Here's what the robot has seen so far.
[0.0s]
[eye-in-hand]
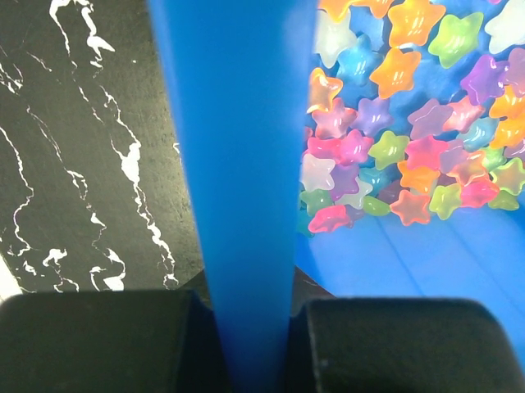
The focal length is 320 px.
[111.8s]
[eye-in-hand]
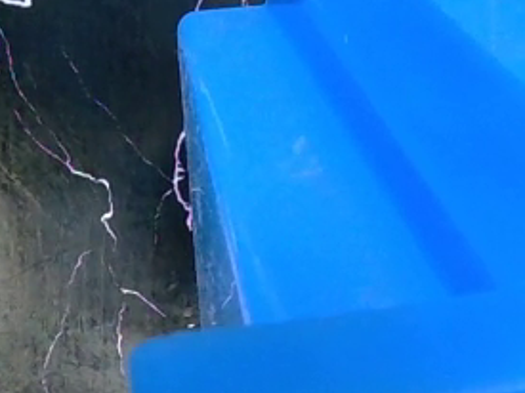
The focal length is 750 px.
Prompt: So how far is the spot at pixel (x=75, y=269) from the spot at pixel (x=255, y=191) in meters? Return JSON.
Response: {"result_m": 0.136}

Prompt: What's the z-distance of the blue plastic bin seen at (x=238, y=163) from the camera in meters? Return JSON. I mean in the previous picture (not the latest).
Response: {"result_m": 0.039}

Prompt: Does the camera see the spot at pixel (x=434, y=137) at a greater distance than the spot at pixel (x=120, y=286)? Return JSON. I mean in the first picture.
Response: {"result": false}

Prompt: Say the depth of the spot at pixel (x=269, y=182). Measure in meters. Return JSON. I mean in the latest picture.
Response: {"result_m": 0.088}

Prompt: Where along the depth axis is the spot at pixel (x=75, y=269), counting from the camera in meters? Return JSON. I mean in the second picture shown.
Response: {"result_m": 0.210}

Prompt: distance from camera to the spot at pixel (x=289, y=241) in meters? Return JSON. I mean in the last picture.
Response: {"result_m": 0.078}

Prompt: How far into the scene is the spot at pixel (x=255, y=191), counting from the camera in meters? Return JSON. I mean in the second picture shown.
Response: {"result_m": 0.086}

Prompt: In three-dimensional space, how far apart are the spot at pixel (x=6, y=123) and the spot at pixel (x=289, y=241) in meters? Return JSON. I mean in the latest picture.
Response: {"result_m": 0.133}

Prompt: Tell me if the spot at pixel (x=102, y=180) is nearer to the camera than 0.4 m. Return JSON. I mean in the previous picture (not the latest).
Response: {"result": true}

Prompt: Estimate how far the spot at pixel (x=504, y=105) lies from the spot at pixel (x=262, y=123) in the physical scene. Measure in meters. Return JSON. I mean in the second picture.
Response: {"result_m": 0.031}

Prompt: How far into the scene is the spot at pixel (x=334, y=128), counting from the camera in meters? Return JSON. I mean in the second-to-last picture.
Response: {"result_m": 0.156}

